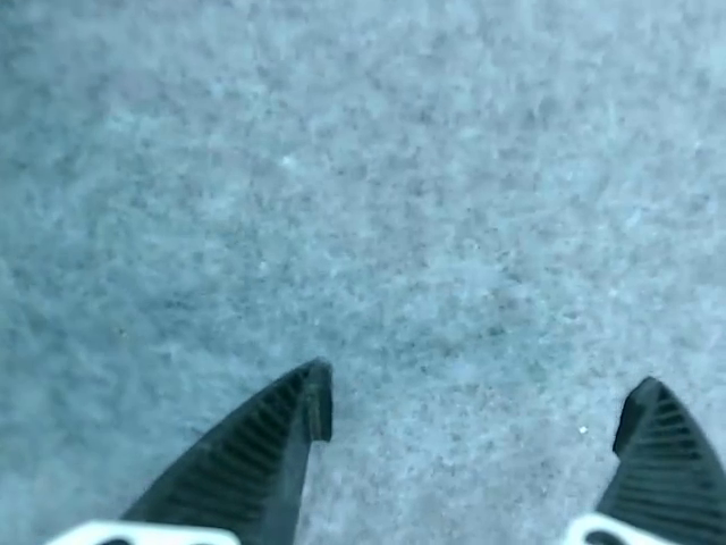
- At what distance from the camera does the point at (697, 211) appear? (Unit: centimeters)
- About 13.3 cm.
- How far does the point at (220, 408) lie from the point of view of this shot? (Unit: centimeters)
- The depth is 11.9 cm.
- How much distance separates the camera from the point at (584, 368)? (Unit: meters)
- That's 0.130 m.
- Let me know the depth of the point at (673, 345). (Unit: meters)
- Looks like 0.133 m.
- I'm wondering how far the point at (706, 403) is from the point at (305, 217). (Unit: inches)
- roughly 4.5 in
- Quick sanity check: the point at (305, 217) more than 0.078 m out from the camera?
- Yep.
